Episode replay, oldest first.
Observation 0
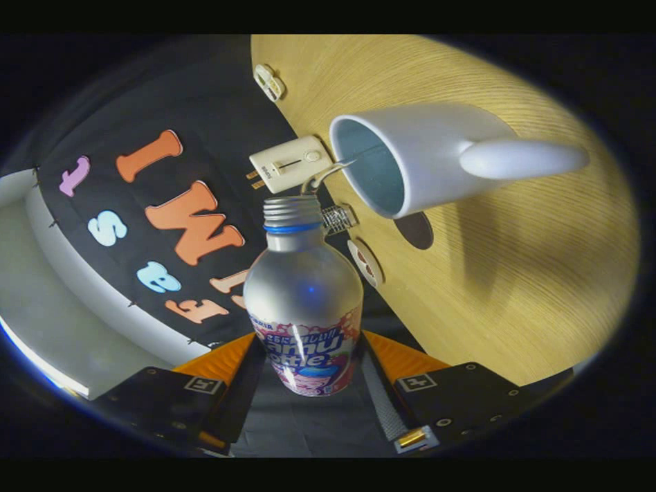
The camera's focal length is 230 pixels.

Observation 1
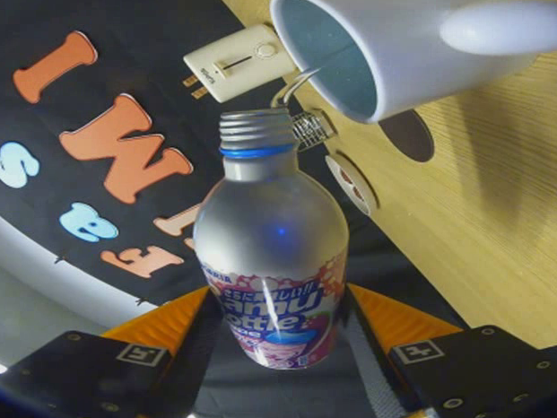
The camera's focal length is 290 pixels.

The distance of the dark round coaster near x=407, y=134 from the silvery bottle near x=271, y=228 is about 0.254 meters.
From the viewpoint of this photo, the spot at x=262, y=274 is 0.106 meters away.
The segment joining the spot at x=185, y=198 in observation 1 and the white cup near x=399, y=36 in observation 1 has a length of 1.013 meters.
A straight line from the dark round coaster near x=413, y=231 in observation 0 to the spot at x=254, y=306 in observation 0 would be 0.279 meters long.
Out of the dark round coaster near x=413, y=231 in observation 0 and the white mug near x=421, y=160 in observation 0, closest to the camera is the white mug.
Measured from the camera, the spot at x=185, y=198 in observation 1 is 1.012 meters away.
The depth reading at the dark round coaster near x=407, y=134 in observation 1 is 0.289 meters.
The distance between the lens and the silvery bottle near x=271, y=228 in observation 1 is 0.105 meters.
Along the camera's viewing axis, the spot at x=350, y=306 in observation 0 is 0.112 meters out.
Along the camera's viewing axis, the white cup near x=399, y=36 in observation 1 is 0.070 meters out.
